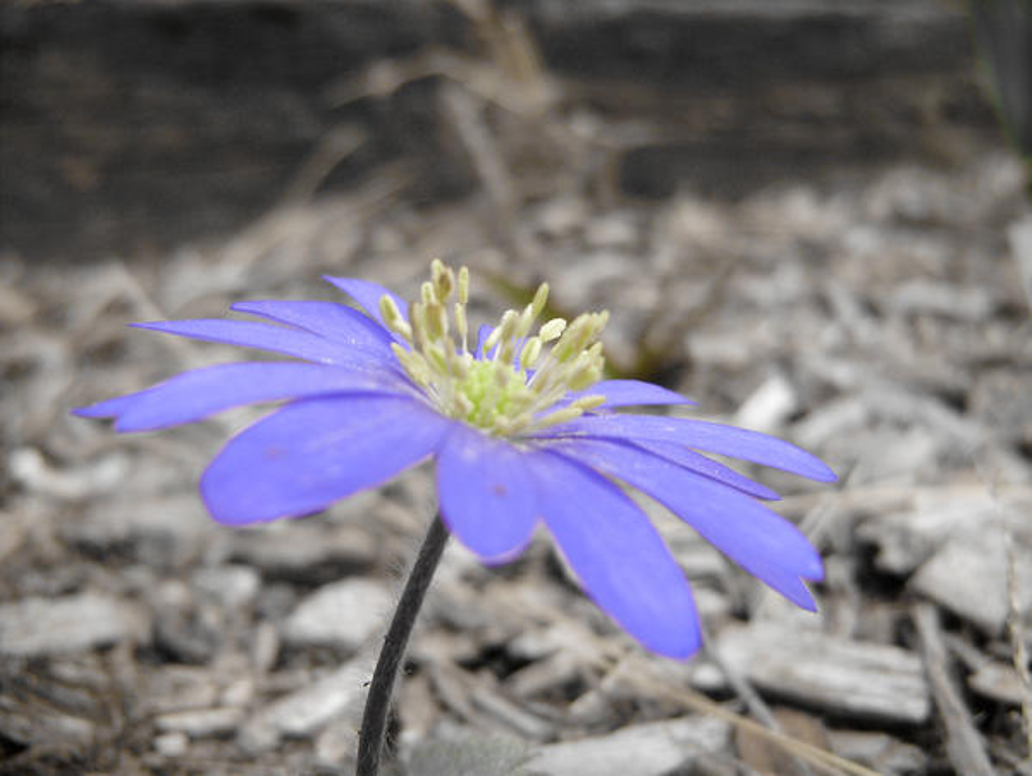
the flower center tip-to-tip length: 13mm.
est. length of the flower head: 36mm.
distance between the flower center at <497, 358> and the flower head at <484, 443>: 10mm.
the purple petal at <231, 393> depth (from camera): 69mm.
